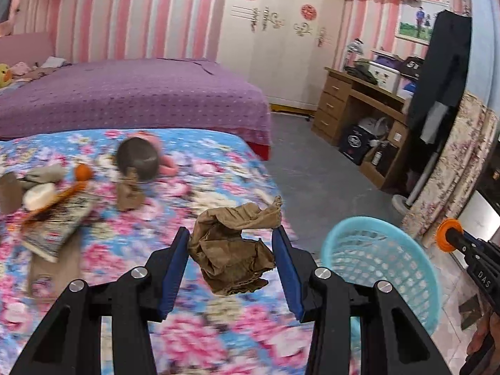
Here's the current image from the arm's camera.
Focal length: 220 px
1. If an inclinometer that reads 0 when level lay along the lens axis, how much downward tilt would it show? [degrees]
approx. 38°
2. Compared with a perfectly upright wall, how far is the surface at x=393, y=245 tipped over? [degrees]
approx. 11°
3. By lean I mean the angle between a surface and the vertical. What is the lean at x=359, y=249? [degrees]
approx. 12°
